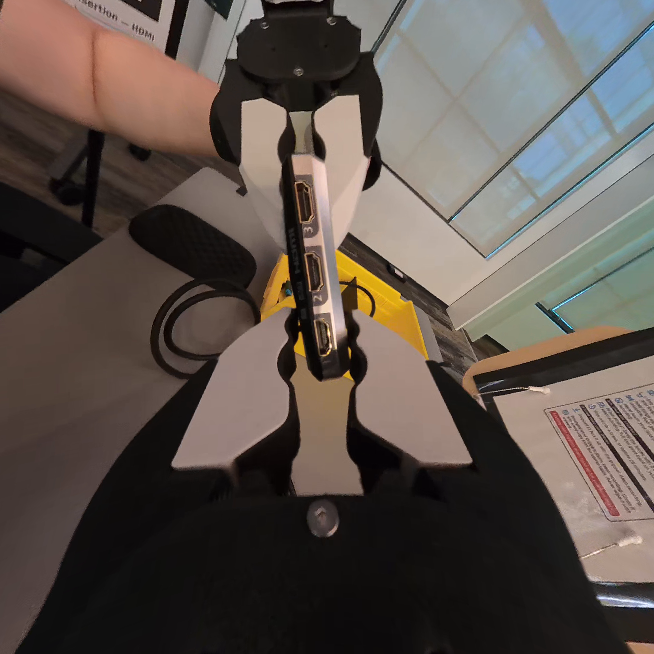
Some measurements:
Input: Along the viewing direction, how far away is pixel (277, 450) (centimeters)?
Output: 7.0 centimeters
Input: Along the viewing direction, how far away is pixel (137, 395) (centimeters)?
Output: 27.9 centimeters
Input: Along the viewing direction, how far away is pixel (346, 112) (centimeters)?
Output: 15.4 centimeters
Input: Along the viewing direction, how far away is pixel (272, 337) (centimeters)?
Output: 10.6 centimeters
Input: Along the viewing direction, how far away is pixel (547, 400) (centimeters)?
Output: 37.7 centimeters
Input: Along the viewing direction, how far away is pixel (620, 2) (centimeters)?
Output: 193.4 centimeters
